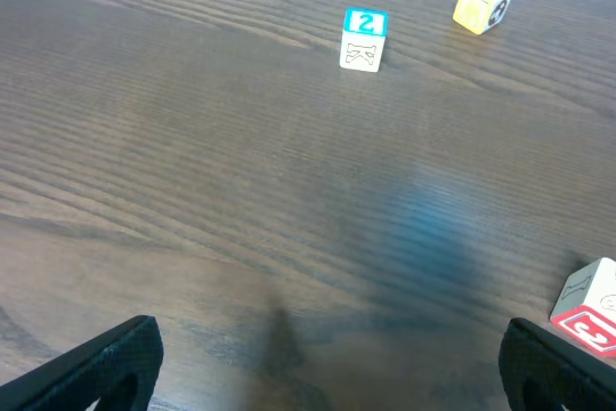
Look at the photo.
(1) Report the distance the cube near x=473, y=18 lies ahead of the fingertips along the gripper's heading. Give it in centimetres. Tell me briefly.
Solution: Close to 26.9 cm.
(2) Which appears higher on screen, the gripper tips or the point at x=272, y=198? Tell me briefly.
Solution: In the photo, the point at x=272, y=198 appears higher than the gripper tips.
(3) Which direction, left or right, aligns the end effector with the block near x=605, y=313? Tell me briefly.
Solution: Right, I think.
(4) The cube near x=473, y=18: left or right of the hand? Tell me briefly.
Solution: From what I can see, right.
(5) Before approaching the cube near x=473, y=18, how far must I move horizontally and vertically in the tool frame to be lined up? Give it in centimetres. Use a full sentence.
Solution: It's 12.0 cm right and 7.7 cm up in the gripper's frame.
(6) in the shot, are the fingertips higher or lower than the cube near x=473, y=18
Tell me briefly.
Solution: In the shot, the fingertips appear lower than the cube near x=473, y=18.
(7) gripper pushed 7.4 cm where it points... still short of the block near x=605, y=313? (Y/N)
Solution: N
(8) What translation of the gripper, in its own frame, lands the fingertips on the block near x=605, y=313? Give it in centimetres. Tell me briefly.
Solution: Go 12.3 cm right, 4.2 cm down and 5.5 cm forward.
